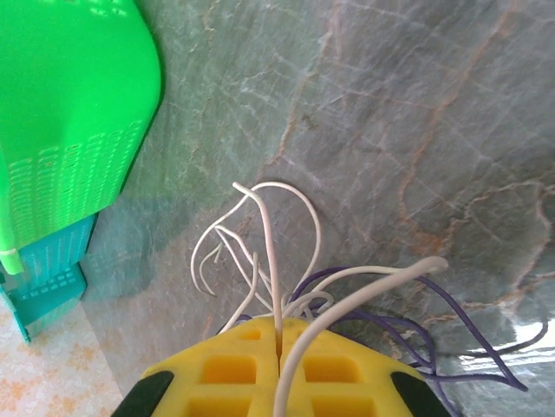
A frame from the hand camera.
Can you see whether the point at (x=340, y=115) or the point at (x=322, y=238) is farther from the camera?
The point at (x=322, y=238) lies farther out.
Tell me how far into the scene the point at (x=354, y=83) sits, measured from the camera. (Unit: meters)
It's about 0.114 m away.
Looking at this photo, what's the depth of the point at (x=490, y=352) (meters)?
About 0.106 m.
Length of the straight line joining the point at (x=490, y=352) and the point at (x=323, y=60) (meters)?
It comes to 0.111 m.
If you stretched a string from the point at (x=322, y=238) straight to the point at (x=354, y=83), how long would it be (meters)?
Looks like 0.064 m.
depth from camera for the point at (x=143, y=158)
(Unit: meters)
Maybe 0.256 m.
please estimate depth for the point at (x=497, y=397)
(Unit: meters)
0.108 m, roughly.
